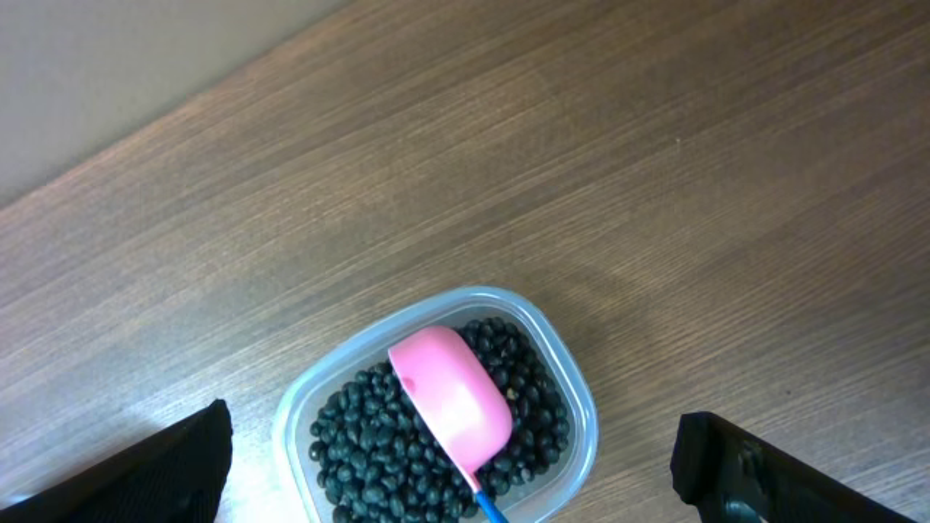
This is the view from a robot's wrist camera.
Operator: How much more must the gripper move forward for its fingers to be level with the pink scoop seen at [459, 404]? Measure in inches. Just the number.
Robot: 3.8
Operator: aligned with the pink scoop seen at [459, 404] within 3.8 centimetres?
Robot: nope
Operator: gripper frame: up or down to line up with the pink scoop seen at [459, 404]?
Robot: down
